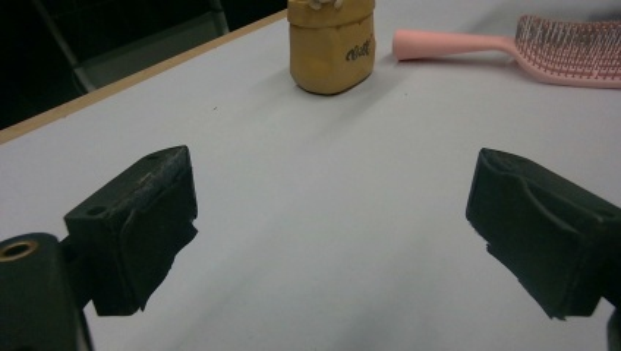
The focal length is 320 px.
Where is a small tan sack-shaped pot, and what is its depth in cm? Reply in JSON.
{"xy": [330, 29], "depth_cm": 25.6}
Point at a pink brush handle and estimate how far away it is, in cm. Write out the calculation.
Pixel: (416, 44)
Endpoints: (393, 44), (513, 44)
Size in pixels = 513 - 393 = 120 px
Physical size ≈ 10.6 cm
Depth = focal length * physical size / size in pixels = 320 * 10.6 / 120 = 28.3 cm
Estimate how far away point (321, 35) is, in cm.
26.0
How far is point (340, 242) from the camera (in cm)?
17.1
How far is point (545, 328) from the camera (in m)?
0.13
